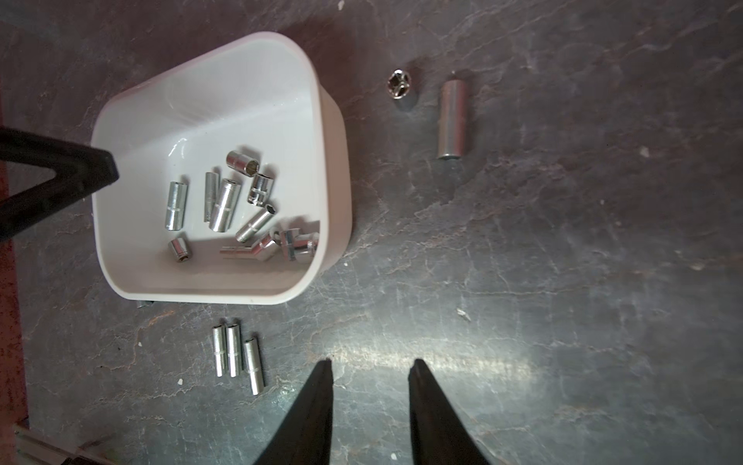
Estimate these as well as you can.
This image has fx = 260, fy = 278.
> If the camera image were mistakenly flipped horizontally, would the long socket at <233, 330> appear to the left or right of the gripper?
right
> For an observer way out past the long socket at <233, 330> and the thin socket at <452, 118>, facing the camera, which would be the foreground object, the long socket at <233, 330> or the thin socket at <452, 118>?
the long socket
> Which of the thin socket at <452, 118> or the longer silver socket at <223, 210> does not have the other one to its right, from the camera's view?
the thin socket
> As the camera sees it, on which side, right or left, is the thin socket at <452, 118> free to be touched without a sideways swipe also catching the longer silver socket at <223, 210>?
right
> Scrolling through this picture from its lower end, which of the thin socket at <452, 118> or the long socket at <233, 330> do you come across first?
the long socket
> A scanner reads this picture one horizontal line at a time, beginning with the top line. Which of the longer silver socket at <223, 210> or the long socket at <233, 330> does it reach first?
the longer silver socket
